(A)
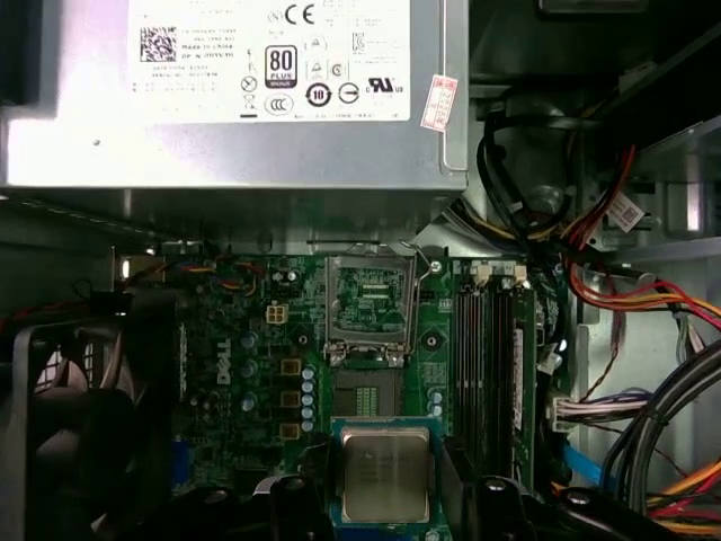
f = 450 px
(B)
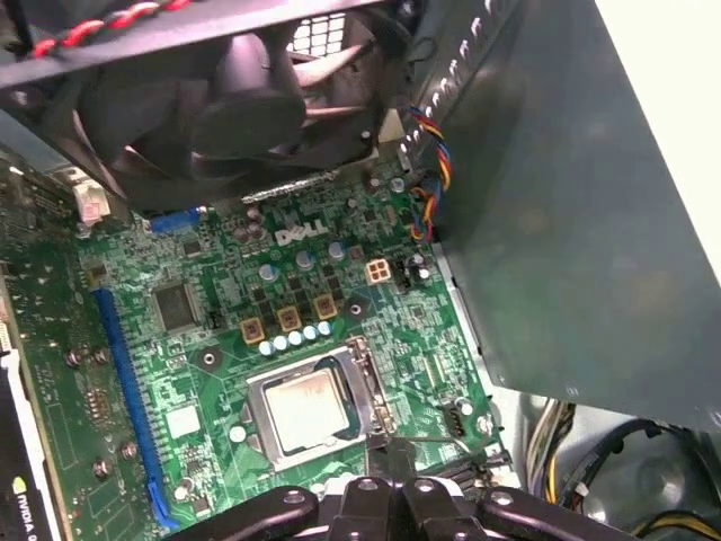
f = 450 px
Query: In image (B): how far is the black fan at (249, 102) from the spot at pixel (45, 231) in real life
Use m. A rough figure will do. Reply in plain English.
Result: About 0.11 m.
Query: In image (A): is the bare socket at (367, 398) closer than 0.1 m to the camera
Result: No.
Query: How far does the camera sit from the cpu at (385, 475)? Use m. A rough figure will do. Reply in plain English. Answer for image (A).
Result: It's about 0.15 m away.
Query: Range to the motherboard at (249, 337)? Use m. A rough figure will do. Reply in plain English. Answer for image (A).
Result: Somewhere near 0.26 m.
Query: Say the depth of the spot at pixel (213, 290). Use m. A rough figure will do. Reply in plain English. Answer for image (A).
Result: The spot at pixel (213, 290) sits about 0.26 m away.
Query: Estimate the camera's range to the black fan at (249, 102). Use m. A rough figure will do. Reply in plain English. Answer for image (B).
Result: Close to 0.12 m.
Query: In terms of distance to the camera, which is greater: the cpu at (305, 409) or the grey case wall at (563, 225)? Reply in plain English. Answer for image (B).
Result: It would be the cpu.
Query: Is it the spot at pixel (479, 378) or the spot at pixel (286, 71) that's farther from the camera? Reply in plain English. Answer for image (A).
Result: I think the spot at pixel (479, 378).
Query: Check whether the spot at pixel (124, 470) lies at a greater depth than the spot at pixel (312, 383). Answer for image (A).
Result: No.
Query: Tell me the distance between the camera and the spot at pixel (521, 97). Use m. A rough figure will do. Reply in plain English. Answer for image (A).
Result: It's roughly 0.27 m from the lens.
